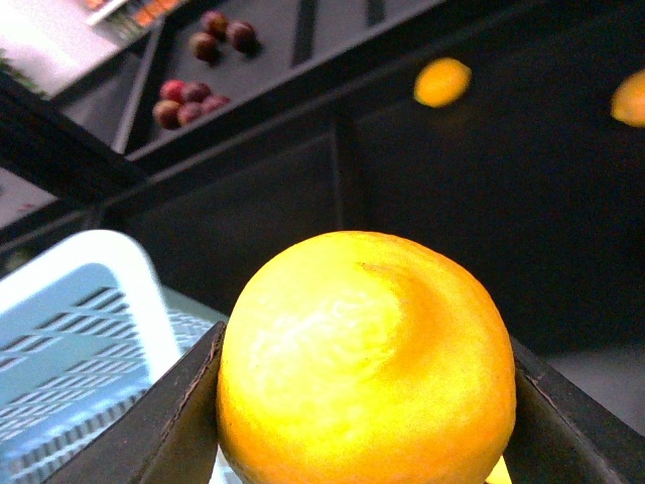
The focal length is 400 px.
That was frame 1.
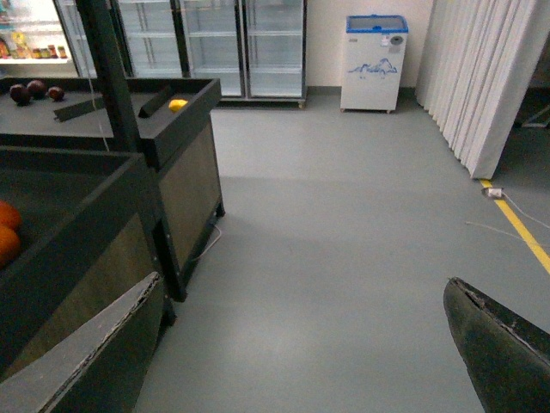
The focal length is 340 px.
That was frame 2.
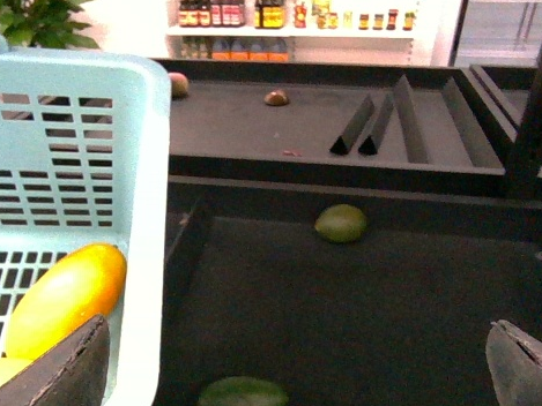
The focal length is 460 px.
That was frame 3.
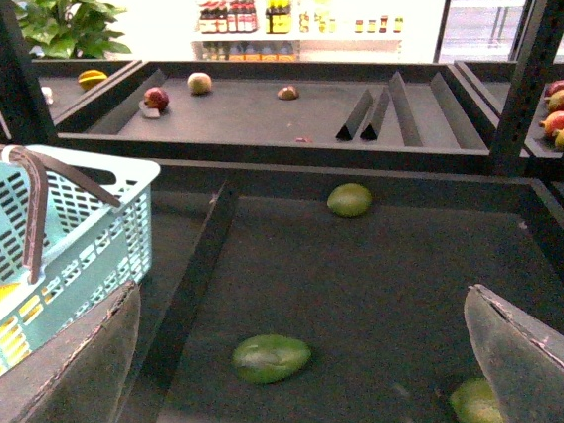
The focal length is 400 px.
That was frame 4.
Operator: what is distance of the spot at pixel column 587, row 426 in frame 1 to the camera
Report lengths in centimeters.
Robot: 6.5
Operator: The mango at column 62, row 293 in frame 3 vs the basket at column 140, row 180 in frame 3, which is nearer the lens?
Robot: basket
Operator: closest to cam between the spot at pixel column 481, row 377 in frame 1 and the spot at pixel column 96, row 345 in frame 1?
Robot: spot at pixel column 481, row 377 in frame 1
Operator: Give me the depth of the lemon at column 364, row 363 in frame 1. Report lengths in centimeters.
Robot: 6.3
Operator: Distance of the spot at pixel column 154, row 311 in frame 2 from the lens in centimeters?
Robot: 9.2
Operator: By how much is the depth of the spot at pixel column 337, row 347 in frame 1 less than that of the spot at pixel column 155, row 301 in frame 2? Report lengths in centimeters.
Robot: 3.0
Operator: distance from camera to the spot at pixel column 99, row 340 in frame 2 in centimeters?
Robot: 7.1
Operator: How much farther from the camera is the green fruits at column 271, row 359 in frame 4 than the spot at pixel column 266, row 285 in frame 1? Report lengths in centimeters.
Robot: 42.0
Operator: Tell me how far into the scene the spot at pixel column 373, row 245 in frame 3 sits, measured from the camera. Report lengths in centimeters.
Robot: 82.2
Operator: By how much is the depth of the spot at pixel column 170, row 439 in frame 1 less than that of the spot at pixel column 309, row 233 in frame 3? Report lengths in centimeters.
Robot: 78.5
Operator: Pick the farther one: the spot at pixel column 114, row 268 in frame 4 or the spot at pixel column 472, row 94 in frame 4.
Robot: spot at pixel column 472, row 94 in frame 4
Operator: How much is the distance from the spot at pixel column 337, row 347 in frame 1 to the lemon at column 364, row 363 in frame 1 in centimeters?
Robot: 0.5
